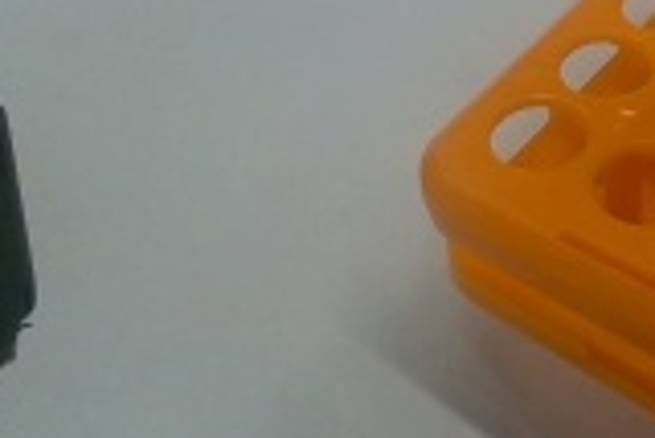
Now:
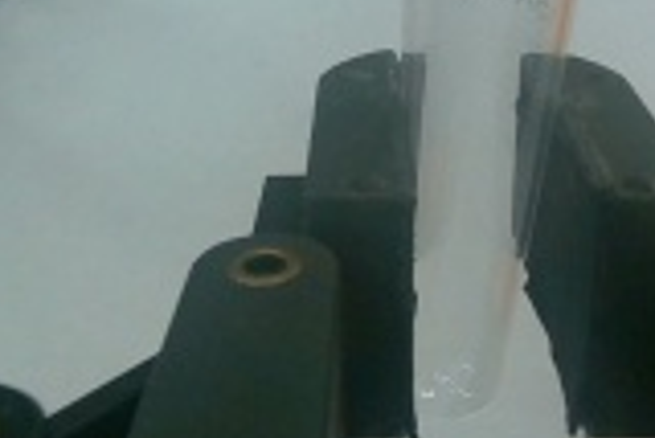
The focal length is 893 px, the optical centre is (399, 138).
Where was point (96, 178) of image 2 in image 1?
[60, 9]
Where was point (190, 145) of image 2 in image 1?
out of view
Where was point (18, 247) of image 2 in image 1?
out of view
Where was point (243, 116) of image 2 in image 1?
out of view
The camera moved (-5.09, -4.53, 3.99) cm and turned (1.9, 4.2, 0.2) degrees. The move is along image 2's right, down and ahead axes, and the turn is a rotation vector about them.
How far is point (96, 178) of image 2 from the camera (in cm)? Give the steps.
Same point in image 1: (60, 9)
Lens distortion: small
Corrected for the turn = (60, 9) rotated by (-1.9, -4.2, -0.2) degrees = (-16, 37)
Parallax in y = 37 − 178 = -141 px
Pixels from centre = 37 − 138 = -101 px
Depth = (focal length × move down − pixels from centre × move ahead) / parallax = (893 × (-4.53) − (-101) × 3.99) / (-141) = (-4045.29 − (-402.99)) / (-141) = -3642.3 / (-141) = 25.8 cm
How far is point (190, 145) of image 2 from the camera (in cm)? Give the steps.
Same point in image 1: out of view, so can't triangulate
Depth ≈ 26.5 cm
